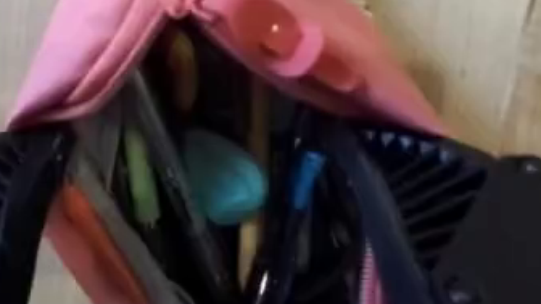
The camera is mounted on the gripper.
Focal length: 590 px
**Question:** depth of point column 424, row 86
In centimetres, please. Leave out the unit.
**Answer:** 26.4

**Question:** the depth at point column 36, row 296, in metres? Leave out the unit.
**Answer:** 0.278

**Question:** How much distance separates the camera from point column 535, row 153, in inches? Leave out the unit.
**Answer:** 10.9

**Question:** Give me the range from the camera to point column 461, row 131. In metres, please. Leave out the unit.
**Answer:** 0.270

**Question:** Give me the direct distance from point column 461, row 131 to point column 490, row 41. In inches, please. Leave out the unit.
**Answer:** 1.6

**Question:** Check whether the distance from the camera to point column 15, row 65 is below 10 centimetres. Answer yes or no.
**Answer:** no

